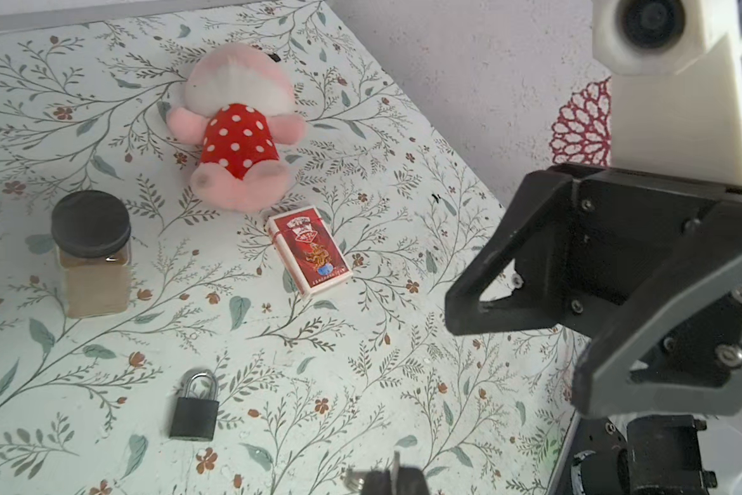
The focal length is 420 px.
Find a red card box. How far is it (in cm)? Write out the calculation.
Position in the image: (300, 235)
Opposite edges: (288, 212), (328, 287)
Span in pixels = √((328 − 288)² + (287 − 212)²) = 85 px
Actual span ≈ 8.9 cm
Depth = focal length × actual span ÷ span in pixels = 420 × 8.9 ÷ 85 = 44.0 cm
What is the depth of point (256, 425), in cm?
36.6
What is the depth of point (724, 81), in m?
0.136
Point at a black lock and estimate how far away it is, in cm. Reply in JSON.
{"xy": [195, 420], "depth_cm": 33.5}
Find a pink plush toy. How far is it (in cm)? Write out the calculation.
Position in the image: (236, 116)
Opposite edges: (210, 53), (268, 206)
Span in pixels = √((268 − 210)² + (206 − 53)²) = 164 px
Actual span ≈ 16.4 cm
Depth = focal length × actual span ÷ span in pixels = 420 × 16.4 ÷ 164 = 42.0 cm
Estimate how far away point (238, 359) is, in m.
0.385
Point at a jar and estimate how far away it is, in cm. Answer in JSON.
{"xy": [89, 219], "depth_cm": 27.8}
